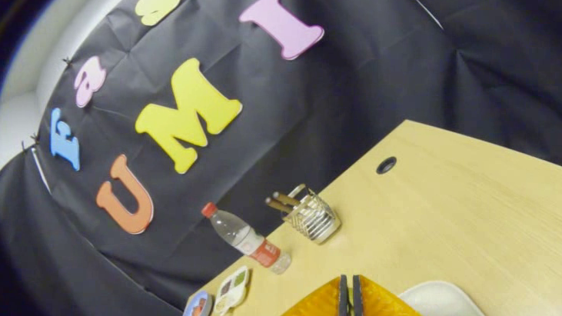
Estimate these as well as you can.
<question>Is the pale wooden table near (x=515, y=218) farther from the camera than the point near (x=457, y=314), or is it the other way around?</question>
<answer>the pale wooden table</answer>
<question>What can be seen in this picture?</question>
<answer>A tilted view shows a pale wooden table with a plastic bottle, a small woven-looking holder and a few other items on it, in front of a black cloth decorated with colourful letters.</answer>
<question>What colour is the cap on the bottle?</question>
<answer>Red</answer>
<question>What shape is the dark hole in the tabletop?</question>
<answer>It looks like a rounded oval.</answer>
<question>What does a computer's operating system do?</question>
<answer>It manages the computer's hardware and lets other programs run.</answer>
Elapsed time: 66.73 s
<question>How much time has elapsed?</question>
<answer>The elapsed time is 66.73 s.</answer>
